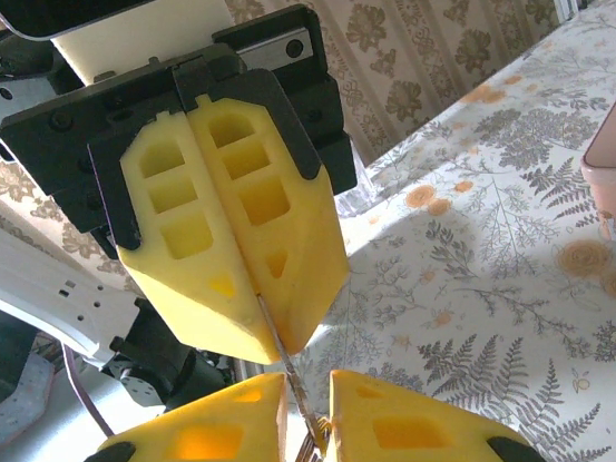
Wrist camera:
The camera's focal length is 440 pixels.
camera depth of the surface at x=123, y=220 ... 9.9 centimeters
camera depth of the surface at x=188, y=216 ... 9.8 centimeters
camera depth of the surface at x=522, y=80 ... 61.5 centimeters
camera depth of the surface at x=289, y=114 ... 11.1 centimeters
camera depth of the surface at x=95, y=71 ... 13.8 centimeters
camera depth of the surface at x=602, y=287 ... 35.0 centimeters
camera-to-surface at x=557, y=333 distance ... 34.4 centimeters
